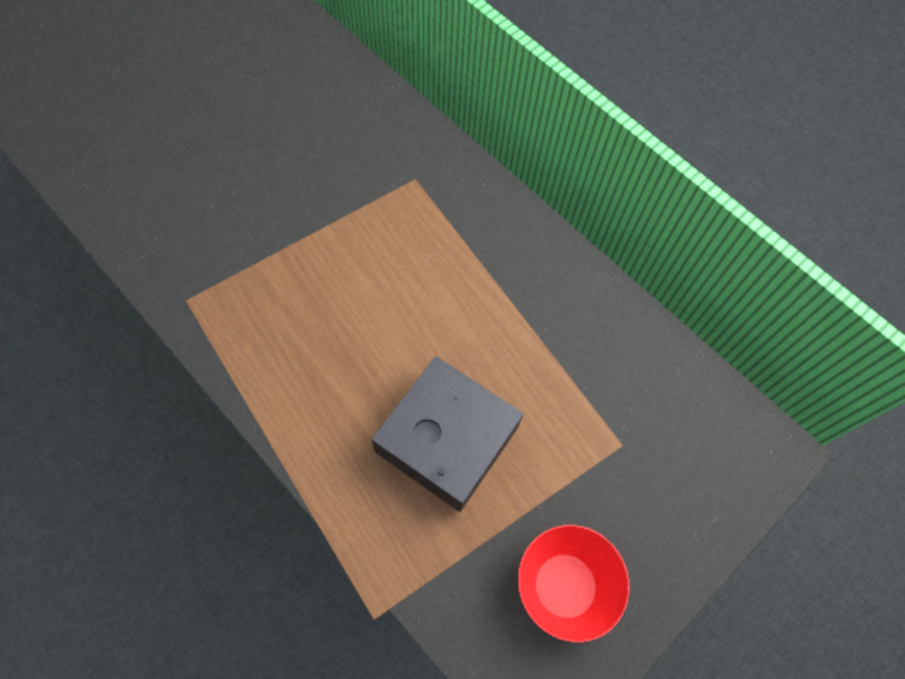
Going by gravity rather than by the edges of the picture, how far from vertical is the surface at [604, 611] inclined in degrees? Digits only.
29
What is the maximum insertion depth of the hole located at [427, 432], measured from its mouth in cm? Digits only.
1
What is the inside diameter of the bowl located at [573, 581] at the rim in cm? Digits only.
14
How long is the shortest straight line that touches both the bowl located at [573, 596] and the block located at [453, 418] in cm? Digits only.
10
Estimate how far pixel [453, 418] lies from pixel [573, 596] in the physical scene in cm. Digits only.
29
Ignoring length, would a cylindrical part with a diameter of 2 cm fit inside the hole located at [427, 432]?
yes
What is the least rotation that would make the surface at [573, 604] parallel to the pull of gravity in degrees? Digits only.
90
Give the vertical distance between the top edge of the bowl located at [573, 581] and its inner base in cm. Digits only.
6
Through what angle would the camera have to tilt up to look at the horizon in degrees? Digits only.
66
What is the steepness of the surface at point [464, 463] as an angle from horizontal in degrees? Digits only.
0
